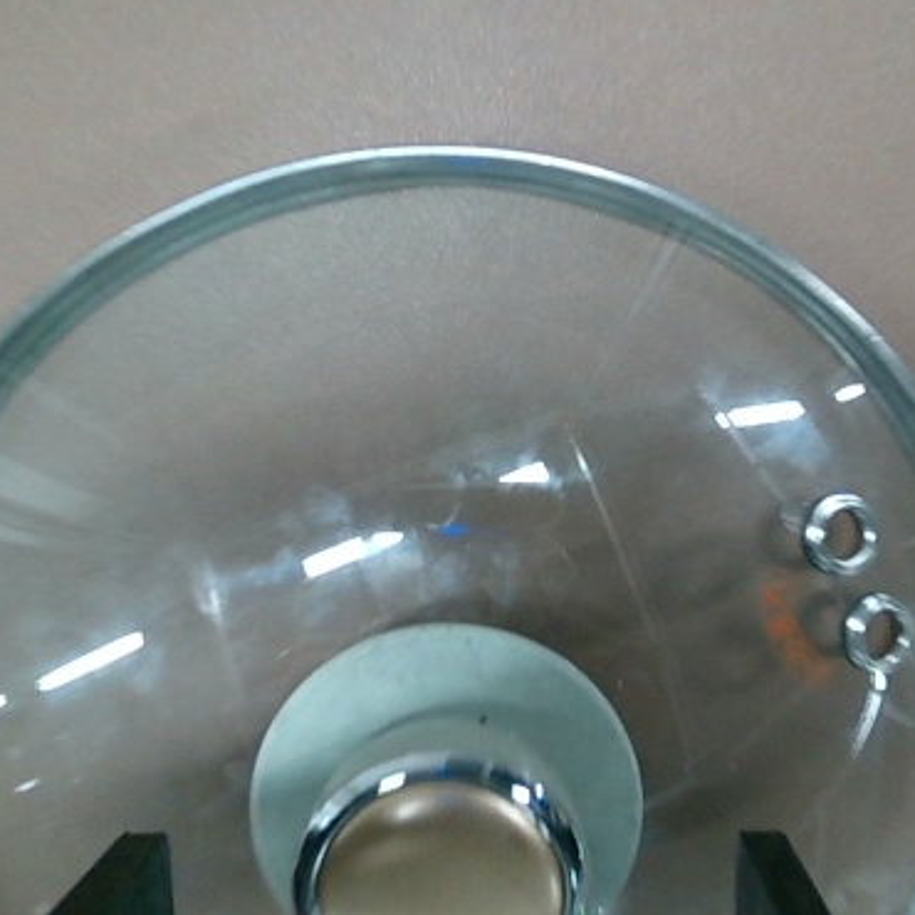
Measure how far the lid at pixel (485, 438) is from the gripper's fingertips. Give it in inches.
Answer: 3.1
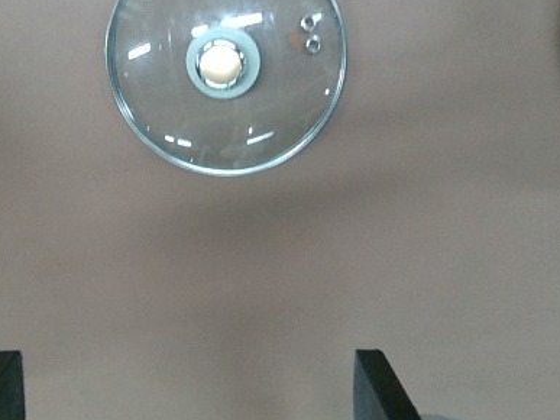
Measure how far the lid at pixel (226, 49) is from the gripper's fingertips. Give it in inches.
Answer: 15.1
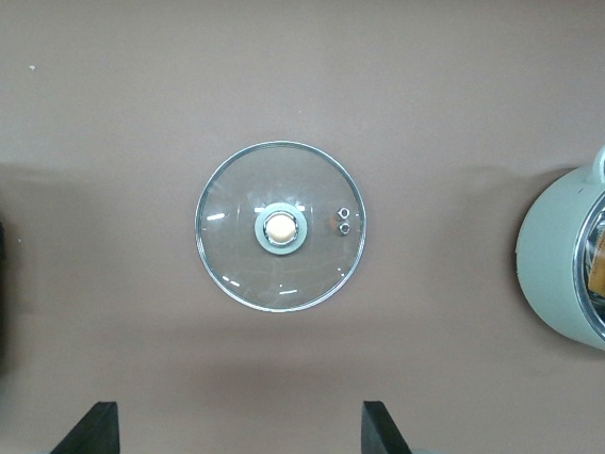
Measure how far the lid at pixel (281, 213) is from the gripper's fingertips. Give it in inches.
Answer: 15.8
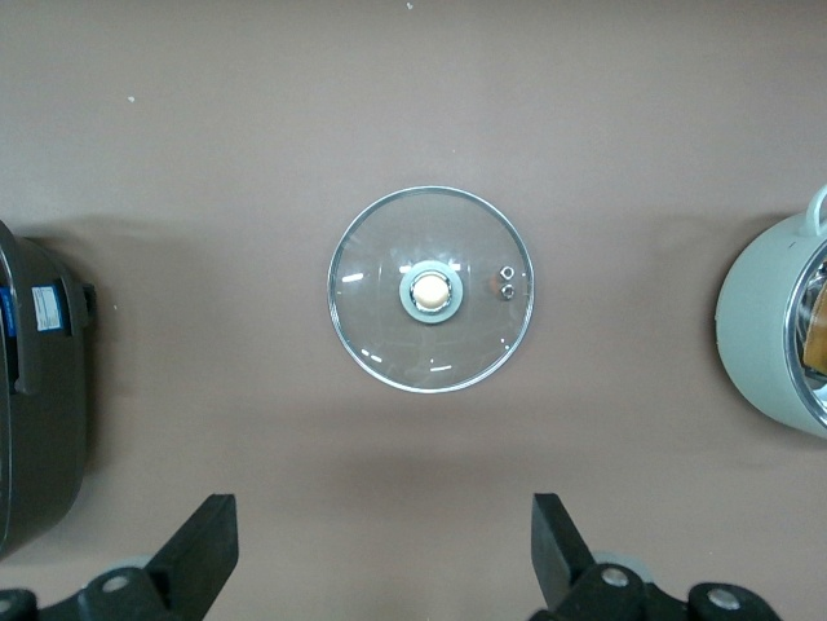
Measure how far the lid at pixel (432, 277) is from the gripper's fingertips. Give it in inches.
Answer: 15.5
